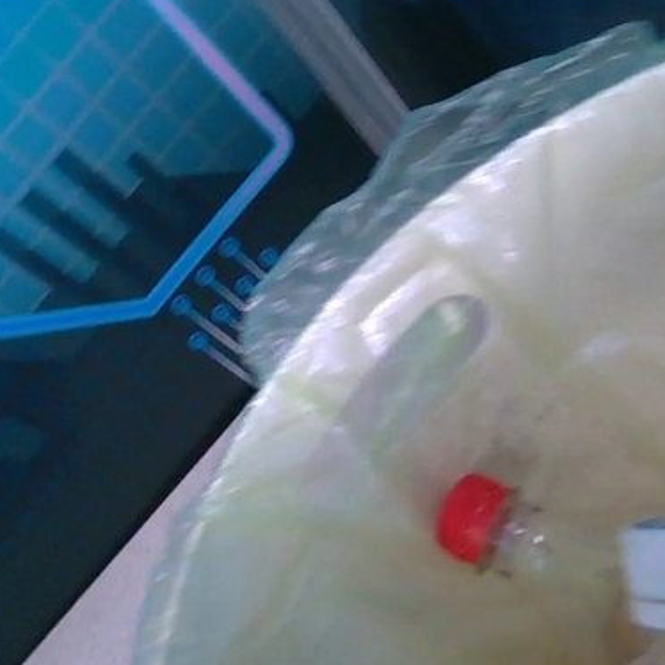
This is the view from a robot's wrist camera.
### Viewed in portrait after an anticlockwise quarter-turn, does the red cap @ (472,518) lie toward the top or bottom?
Top.

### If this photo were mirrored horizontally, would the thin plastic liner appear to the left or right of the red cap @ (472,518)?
Right.

